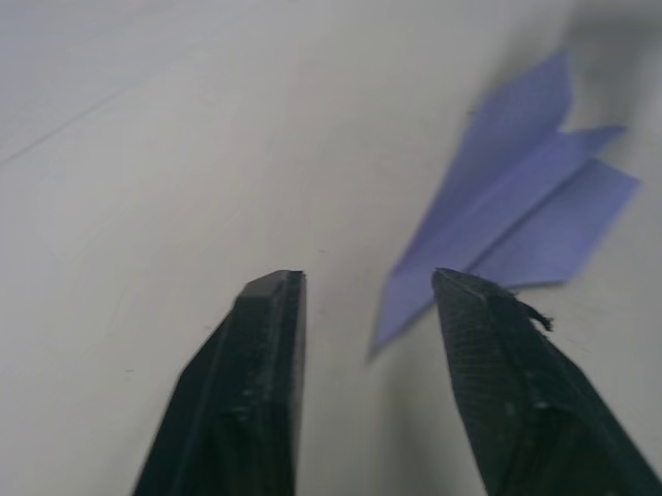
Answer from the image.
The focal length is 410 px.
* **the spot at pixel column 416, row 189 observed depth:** 175 mm
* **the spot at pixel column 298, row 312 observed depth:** 73 mm
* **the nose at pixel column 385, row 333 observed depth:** 133 mm
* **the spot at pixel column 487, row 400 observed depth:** 68 mm
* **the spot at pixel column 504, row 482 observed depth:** 63 mm
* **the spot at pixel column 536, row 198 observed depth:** 164 mm
